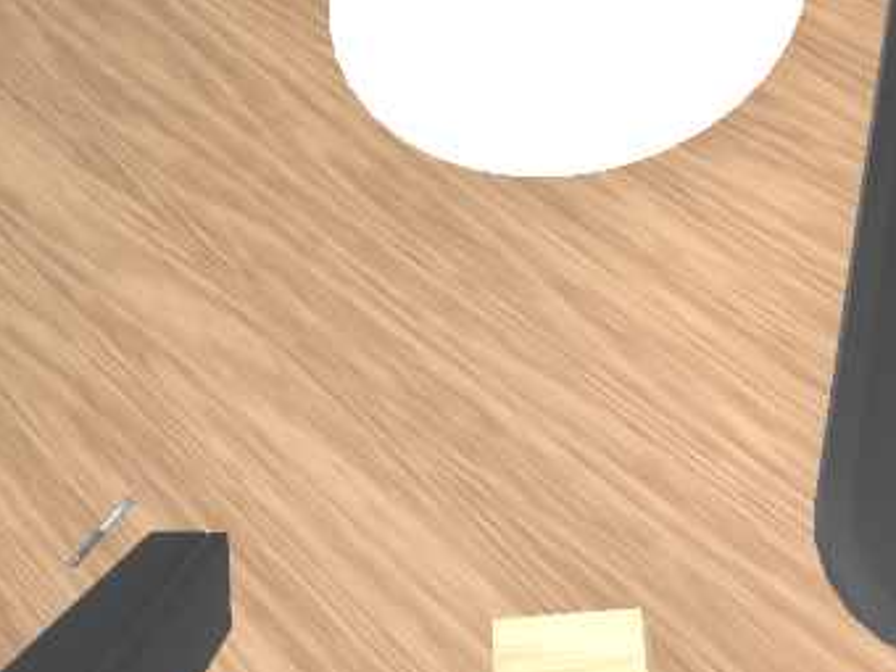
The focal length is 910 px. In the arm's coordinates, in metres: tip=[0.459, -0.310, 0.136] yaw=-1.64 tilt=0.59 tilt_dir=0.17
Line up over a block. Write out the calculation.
Block: at (573, 662)
Going straight down, the gripper lands at: (666, 632)
Gap right in the image ≈ -0.021 m
Gap up in the image ≈ -0.006 m
Image right, in the arm's axes = (cos(yaw), sin(yaw)) = (cos(-1.64), sin(-1.64)) = (-0.069, -0.998)
Image up, in the arm's axes = (-sin(yaw), cos(yaw)) = (0.998, -0.069)
Move = gap right × image right + gap up × image up = -0.021 × (-0.069, -0.998) + (-0.006) × (0.998, -0.069) = (-0.005, 0.021) m
New position = tip + move = (0.459, -0.310) + (-0.005, 0.021) = (0.454, -0.289) m
Distance to move = √((-0.005)² + 0.021²) = 0.022 m
Lined up already (within 0.02 m)? 0.022 ≥ 0.02, so no
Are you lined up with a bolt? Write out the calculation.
Bolt: at (101, 531)
Going straight down, the gripper lands at: (666, 632)
Gap right in the image ≈ -0.166 m
Gap up in the image ≈ 0.031 m
Image right, in the arm's axes = (cos(yaw), sin(yaw)) = (cos(-1.64), sin(-1.64)) = (-0.069, -0.998)
Image up, in the arm's axes = (-sin(yaw), cos(yaw)) = (0.998, -0.069)
Move = gap right × image right + gap up × image up = -0.166 × (-0.069, -0.998) + 0.031 × (0.998, -0.069) = (0.042, 0.164) m
New position = tip + move = (0.459, -0.310) + (0.042, 0.164) = (0.501, -0.146) m
Distance to move = √(0.042² + 0.164²) = 0.169 m
Lined up (within 0.02 m)? 0.169 ≥ 0.02, so no
